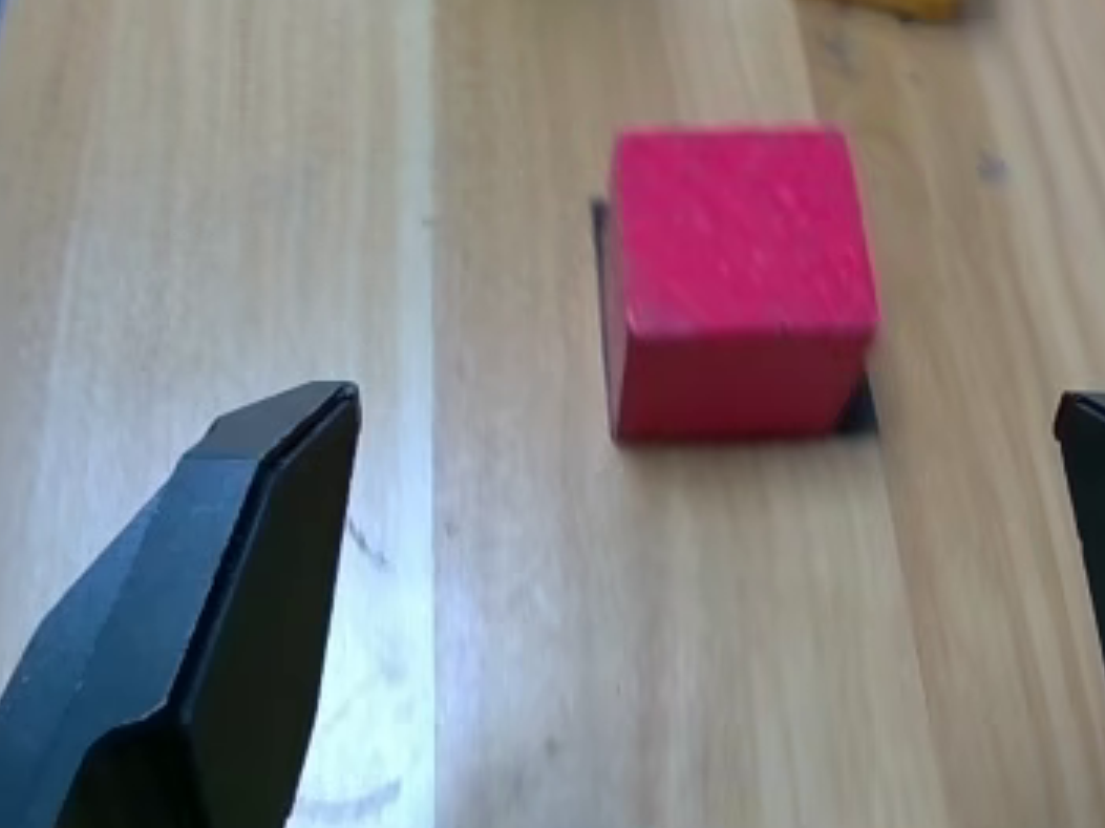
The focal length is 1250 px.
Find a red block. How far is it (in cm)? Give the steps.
Position in the image: (738, 278)
Edges: (739, 130), (739, 439)
Size in pixels = 439 - 130 = 309 px
Physical size ≈ 5.3 cm
Depth = focal length · physical size / size in pixels = 1250 · 5.3 / 309 = 21.4 cm
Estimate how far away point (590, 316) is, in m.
0.24
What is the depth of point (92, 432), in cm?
21.8
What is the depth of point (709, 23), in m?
0.28
